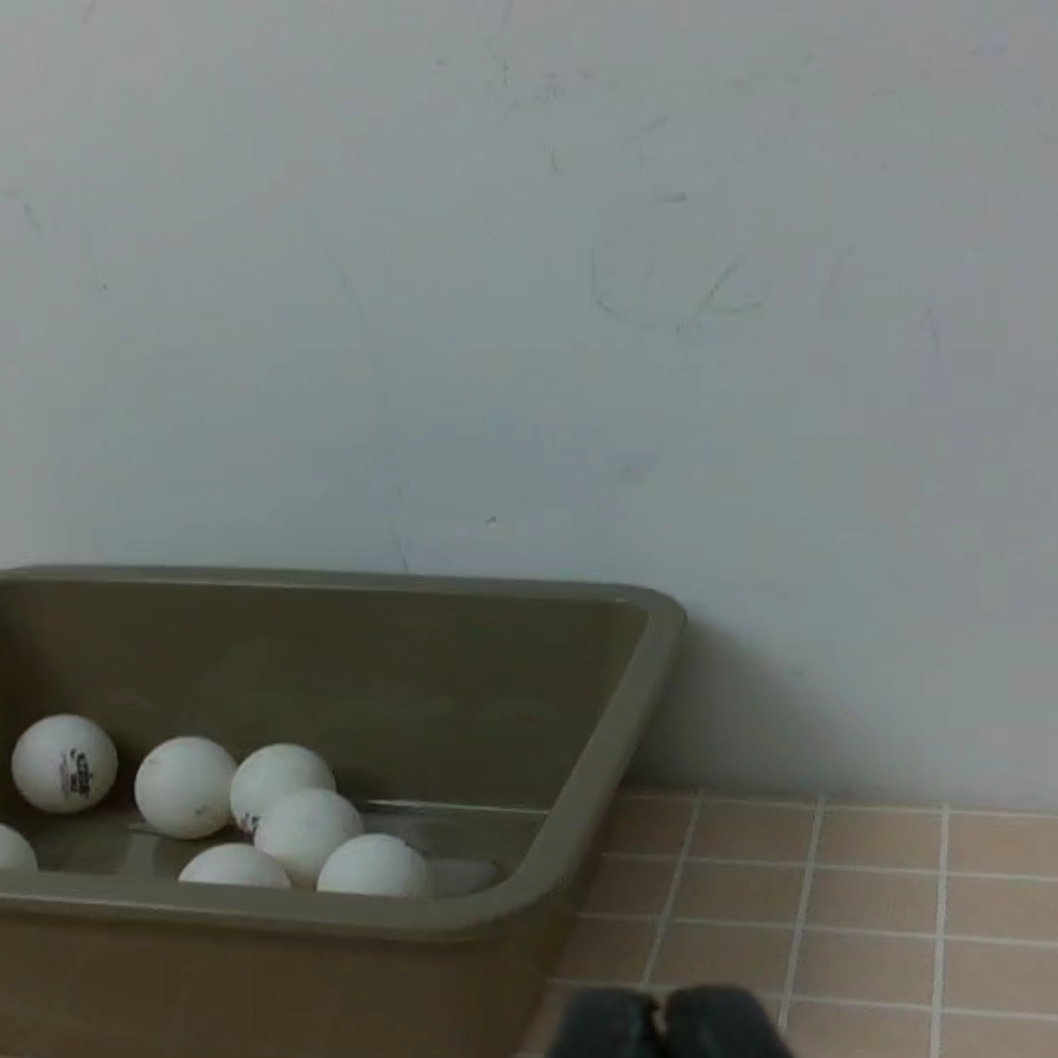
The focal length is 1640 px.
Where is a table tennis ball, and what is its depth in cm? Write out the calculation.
Location: (68, 760)
Opposite edges: (11, 764), (115, 764)
Apparent size = 115 − 11 = 104 px
Real size ≈ 3.9 cm
Distance = focal length × real size / apparent size = 1640 × 3.9 / 104 = 61.5 cm
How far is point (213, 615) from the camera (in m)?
0.66
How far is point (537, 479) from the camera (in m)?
0.62
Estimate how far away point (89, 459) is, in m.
0.67
